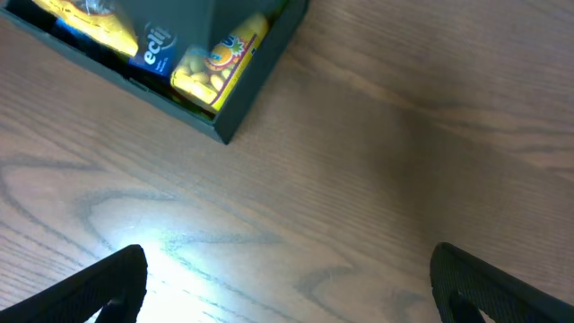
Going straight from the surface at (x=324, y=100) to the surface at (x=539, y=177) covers 25.9 centimeters.
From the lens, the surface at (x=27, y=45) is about 30.4 centimeters away.
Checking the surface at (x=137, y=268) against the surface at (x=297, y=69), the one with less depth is the surface at (x=137, y=268).
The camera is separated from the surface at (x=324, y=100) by 32.0 centimeters.
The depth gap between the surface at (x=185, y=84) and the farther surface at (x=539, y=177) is 8.7 centimeters.
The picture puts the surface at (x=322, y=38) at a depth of 33.1 centimeters.
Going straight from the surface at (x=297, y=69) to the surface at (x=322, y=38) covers 4.9 centimeters.
